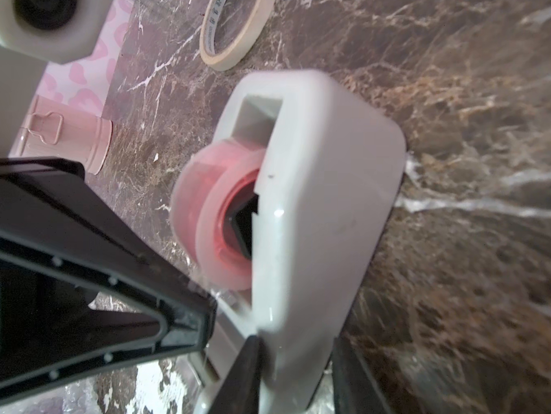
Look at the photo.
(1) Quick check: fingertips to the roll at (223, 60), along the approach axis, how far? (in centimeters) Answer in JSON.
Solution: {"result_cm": 16.4}
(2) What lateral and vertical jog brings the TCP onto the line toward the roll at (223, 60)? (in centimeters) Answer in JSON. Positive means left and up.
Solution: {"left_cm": 5.6, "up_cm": 8.0}
